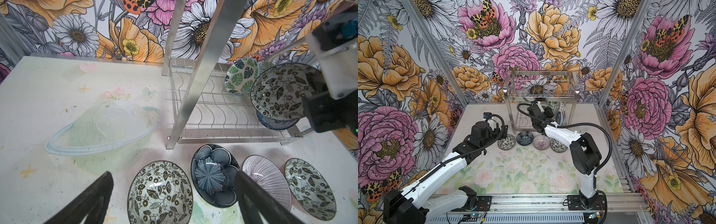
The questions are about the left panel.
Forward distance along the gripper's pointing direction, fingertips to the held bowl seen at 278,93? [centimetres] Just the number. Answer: 21.7
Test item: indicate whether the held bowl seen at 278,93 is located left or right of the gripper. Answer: right
